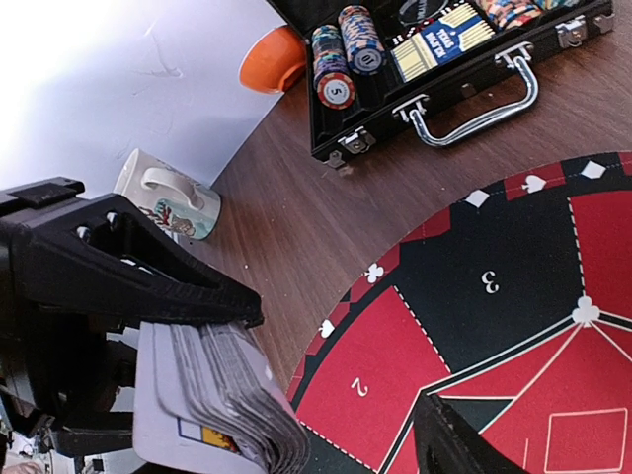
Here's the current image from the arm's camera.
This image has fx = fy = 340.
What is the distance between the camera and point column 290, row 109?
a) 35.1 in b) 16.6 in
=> b
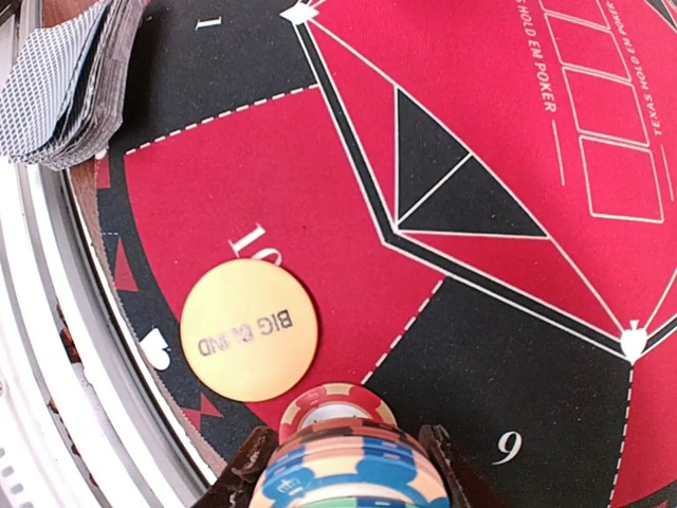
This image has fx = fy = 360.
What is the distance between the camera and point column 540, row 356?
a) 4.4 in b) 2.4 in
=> a
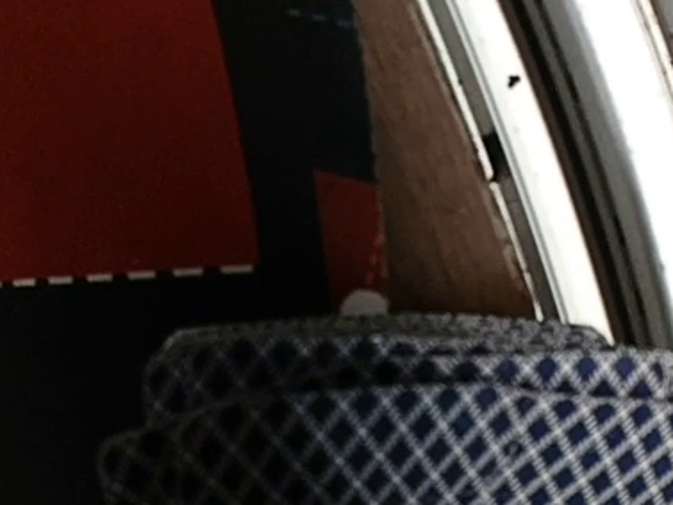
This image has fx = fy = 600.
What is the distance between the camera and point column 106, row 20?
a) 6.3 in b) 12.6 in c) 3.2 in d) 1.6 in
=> c
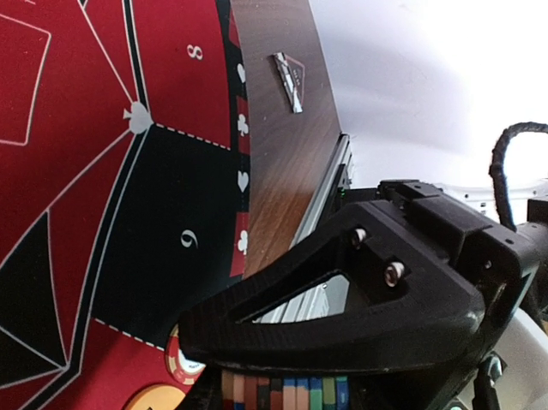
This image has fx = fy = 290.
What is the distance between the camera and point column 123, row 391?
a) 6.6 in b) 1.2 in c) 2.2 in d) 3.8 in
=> d
